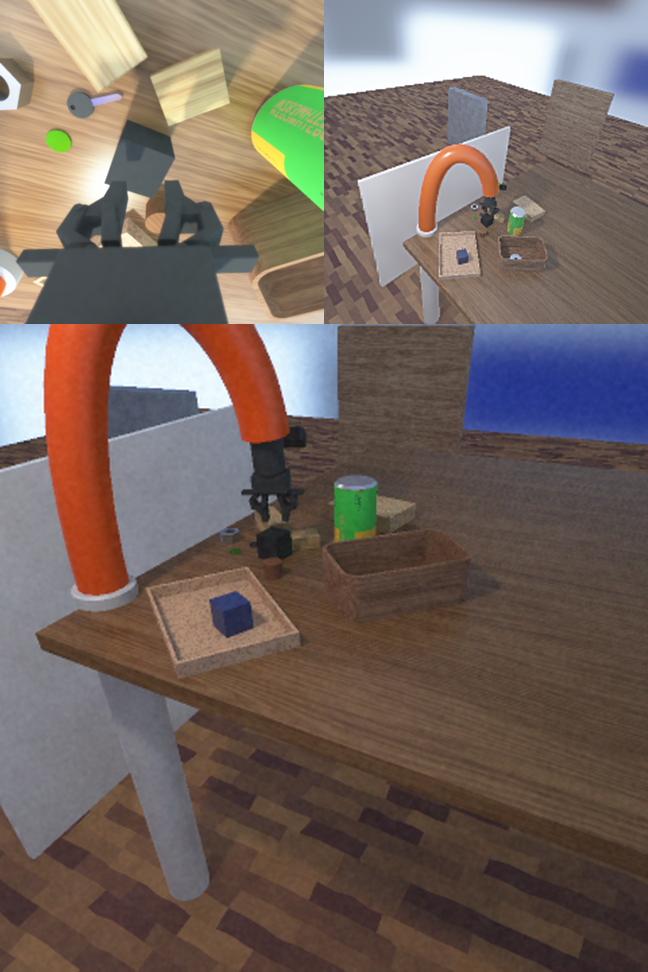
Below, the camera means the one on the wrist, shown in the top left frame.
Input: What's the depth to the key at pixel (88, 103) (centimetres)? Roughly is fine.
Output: 15 cm
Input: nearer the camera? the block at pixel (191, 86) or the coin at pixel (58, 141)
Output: the block
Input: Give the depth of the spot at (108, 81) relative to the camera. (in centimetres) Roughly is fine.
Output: 11 cm
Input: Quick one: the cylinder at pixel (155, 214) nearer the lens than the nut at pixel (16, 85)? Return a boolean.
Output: false
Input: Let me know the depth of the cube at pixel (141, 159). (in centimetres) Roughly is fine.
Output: 13 cm
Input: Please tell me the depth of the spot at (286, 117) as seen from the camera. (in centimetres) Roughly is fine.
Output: 13 cm
